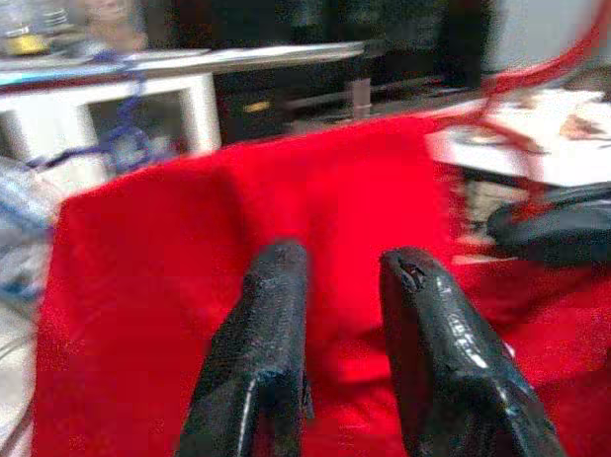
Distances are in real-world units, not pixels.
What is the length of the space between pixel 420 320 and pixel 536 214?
14.5 centimetres

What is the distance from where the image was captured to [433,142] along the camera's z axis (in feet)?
0.54

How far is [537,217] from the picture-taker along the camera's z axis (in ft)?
0.59

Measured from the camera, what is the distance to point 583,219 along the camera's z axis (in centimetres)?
17.3

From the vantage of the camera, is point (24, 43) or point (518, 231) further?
point (24, 43)

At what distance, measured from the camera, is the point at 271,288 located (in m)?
0.07

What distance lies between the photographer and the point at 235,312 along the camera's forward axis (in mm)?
69

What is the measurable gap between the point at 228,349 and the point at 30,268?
0.38 meters

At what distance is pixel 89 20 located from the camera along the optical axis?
1.05 meters

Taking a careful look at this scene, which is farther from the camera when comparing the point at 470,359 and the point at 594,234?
the point at 594,234

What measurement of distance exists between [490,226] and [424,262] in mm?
135

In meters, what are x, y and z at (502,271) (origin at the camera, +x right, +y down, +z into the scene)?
(0.100, 0.022, 0.202)

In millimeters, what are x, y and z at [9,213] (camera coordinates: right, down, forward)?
(-245, -12, 334)

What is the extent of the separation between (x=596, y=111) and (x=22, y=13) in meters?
1.39

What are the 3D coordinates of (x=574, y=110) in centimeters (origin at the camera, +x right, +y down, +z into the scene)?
(64.8, -28.6, 95.5)

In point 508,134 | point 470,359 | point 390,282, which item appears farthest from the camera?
point 508,134

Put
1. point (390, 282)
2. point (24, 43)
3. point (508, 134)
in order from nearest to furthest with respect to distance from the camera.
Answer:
1. point (390, 282)
2. point (508, 134)
3. point (24, 43)

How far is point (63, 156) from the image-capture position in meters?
0.44

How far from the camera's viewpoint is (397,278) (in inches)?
3.01

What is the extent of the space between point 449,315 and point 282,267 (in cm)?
3.2

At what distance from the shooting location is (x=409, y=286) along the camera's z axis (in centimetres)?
7.3

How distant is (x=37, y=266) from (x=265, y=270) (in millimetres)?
359

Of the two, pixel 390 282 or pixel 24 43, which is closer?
pixel 390 282
